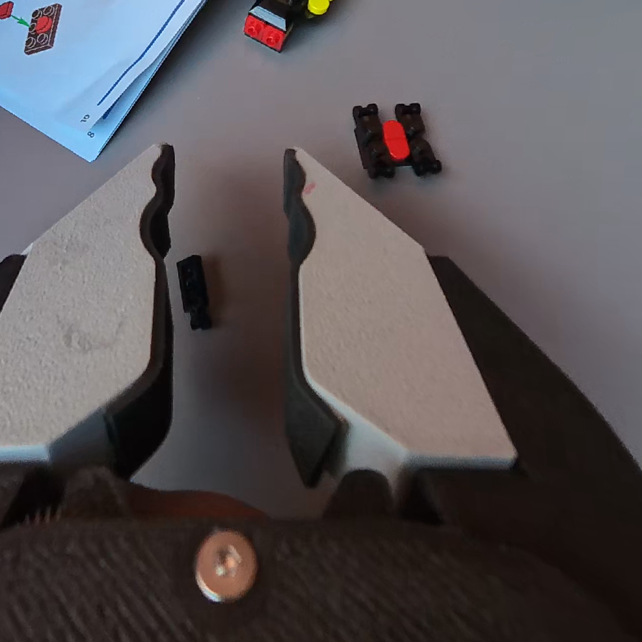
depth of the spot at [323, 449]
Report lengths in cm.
7.9 cm
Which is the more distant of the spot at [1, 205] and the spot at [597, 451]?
The spot at [1, 205]
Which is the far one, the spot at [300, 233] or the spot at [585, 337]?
The spot at [585, 337]
